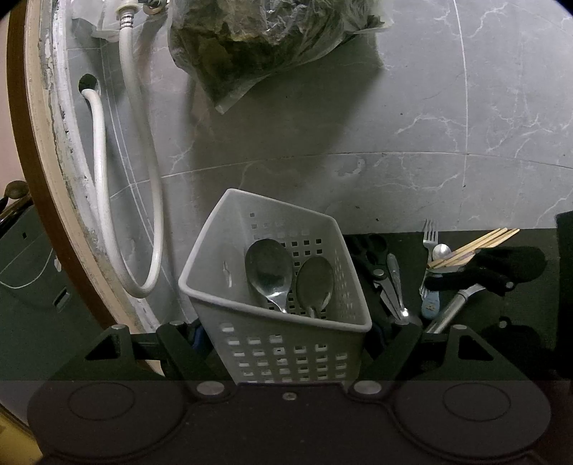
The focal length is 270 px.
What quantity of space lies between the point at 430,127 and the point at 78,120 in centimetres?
57.0

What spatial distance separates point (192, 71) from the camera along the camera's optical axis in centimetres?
21.4

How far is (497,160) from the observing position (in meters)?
0.33

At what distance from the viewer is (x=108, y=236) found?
10.81 inches

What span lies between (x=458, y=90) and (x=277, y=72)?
0.27 m

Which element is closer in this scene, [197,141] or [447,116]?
[447,116]

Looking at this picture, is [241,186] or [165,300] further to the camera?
[165,300]

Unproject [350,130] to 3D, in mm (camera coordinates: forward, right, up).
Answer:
(360, 91, 167)

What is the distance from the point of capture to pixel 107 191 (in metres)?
0.27

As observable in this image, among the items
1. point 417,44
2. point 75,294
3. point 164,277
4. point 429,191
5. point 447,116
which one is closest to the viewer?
point 417,44

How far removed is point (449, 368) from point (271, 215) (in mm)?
164

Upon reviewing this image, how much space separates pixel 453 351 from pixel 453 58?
16.31 inches

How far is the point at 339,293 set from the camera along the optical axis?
0.17m

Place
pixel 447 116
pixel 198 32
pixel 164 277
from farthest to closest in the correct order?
1. pixel 164 277
2. pixel 447 116
3. pixel 198 32

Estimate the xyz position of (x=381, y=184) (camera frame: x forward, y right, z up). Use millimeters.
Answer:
(396, 145, 95)

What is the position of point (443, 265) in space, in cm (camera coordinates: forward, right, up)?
(32.8, 21.5, -2.9)

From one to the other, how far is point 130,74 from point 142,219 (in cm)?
30.8

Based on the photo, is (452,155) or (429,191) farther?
(429,191)

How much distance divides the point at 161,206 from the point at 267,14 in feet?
1.15

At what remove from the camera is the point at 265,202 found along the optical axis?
0.647 feet

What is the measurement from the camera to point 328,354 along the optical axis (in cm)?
11.3

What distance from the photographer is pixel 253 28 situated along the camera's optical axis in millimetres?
183

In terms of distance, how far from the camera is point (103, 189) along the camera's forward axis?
265 millimetres
